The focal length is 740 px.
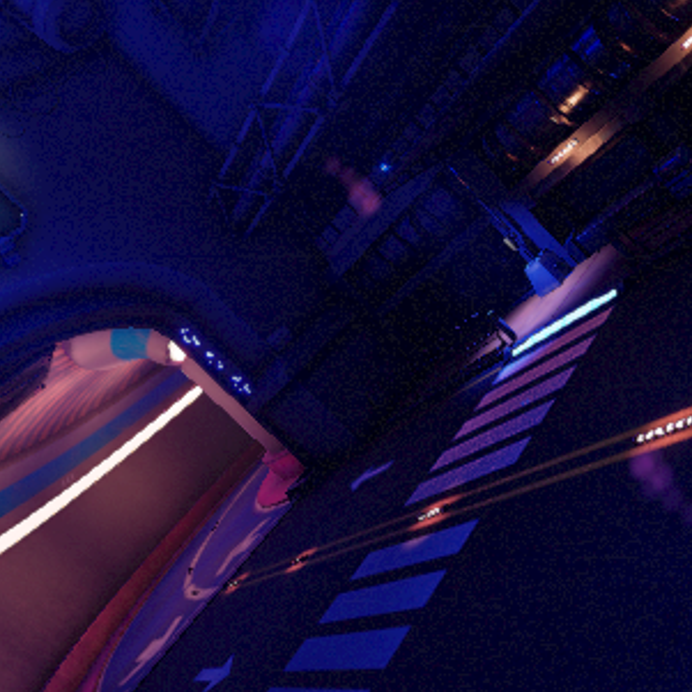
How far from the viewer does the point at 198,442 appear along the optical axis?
6730cm

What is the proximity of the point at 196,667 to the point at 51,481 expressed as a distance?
35.3 meters

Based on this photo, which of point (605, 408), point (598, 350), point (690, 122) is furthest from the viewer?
point (690, 122)

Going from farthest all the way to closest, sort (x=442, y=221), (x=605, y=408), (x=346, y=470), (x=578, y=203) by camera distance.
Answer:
1. (x=346, y=470)
2. (x=442, y=221)
3. (x=578, y=203)
4. (x=605, y=408)

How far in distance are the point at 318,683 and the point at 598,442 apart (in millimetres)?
6290

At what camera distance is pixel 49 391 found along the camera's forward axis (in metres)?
43.9

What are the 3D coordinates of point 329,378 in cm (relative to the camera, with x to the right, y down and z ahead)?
(-37, 117, 2864)

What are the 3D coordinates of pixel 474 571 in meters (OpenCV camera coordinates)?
(2.01, 3.39, 11.08)

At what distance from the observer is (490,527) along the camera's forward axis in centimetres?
1186

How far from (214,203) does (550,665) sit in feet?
82.0

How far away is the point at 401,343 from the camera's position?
29.9m

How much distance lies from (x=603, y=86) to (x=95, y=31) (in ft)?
61.0

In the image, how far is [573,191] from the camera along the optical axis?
68.7ft

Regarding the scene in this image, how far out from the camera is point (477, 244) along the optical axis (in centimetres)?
2447

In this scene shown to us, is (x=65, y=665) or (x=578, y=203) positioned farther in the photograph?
(x=65, y=665)

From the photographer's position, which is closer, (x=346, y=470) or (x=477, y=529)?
(x=477, y=529)

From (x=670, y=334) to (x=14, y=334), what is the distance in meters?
23.3

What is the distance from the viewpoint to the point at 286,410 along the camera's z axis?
30.2 meters

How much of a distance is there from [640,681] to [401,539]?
9.27m

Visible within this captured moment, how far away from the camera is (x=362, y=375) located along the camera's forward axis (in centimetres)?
2921

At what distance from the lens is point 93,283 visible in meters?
28.8

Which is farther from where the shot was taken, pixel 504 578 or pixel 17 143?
pixel 17 143

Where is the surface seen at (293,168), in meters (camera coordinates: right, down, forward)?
(-1.56, -5.95, 25.14)
